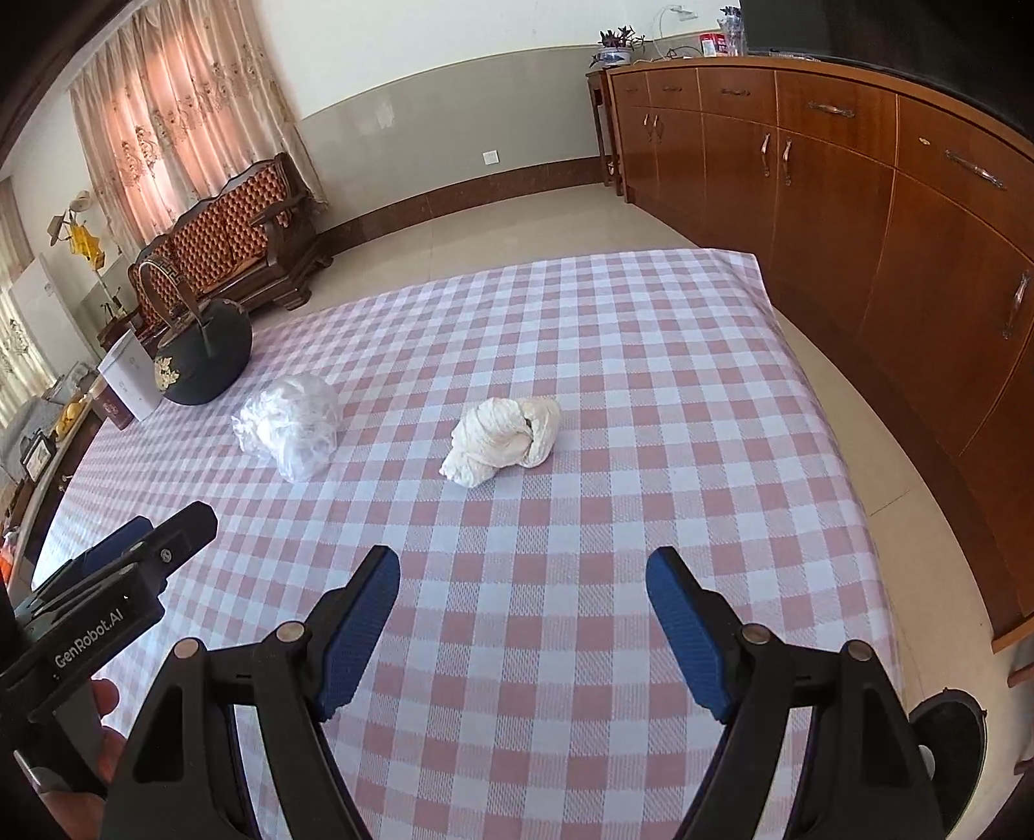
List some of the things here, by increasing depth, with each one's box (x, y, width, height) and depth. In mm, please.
- white cloth: [439, 397, 121, 91], 181 mm
- clear plastic bag: [232, 373, 109, 110], 210 mm
- wooden cabinet: [699, 114, 80, 163], 791 mm
- wooden cabinet: [652, 109, 53, 133], 1050 mm
- wooden cabinet: [618, 106, 40, 91], 1294 mm
- brown wooden sofa: [129, 153, 203, 199], 1738 mm

